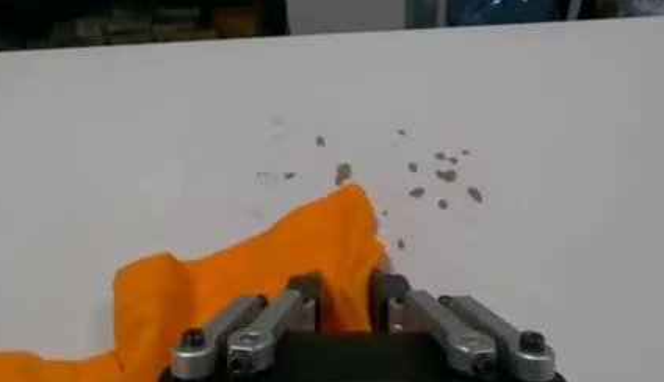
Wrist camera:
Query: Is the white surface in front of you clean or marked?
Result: Marked with dark spots
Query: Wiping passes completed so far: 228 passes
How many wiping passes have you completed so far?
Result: 228 passes
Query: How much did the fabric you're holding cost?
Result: I can't tell its price from the photo
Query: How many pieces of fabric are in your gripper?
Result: One
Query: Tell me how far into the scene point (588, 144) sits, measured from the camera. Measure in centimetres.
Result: Approximately 27.9 cm.
